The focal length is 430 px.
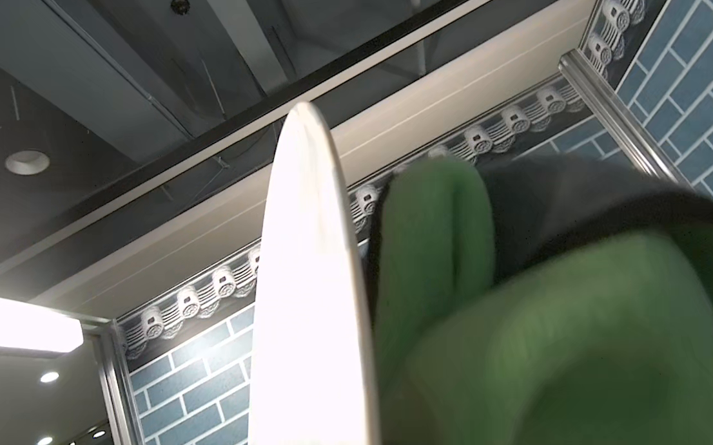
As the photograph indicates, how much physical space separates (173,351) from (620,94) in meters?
0.878

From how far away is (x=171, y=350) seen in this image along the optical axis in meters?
0.778

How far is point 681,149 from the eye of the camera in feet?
2.184

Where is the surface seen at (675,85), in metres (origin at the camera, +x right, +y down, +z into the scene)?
(0.463, -0.186, 0.618)

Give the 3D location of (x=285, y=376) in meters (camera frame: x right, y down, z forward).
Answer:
(-0.028, 0.057, 0.174)

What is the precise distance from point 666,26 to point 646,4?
4.0 cm

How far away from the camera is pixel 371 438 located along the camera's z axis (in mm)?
81

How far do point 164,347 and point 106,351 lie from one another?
104mm

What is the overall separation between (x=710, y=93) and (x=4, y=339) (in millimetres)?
1000

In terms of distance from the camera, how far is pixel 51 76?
1.660 m

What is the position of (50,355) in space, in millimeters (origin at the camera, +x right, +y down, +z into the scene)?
(-465, 188, 671)

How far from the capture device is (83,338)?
759mm

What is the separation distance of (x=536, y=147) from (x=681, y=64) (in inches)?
8.78

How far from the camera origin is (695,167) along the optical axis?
0.656 meters

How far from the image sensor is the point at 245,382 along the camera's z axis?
72.9cm

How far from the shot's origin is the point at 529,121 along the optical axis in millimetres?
757

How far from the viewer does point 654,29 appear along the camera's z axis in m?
0.603
